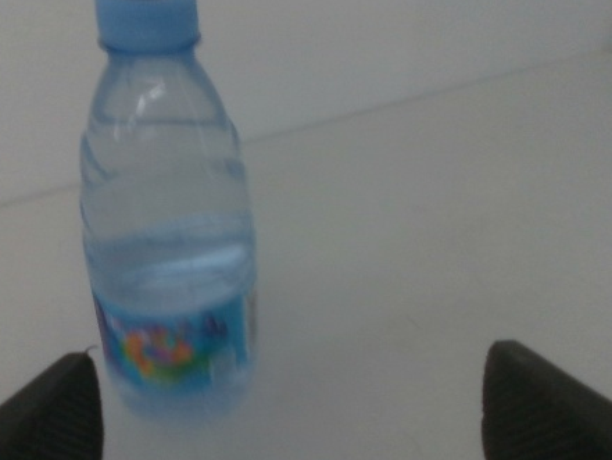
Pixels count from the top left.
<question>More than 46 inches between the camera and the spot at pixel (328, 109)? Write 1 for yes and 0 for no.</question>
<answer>0</answer>
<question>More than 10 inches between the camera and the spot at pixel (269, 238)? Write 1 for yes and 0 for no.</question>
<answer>1</answer>
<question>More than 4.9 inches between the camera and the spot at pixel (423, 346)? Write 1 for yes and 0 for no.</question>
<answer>1</answer>
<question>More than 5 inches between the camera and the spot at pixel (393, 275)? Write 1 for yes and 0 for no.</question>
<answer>1</answer>
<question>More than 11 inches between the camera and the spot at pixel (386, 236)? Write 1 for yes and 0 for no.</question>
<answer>1</answer>
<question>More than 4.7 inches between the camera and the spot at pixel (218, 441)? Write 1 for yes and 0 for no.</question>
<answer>1</answer>
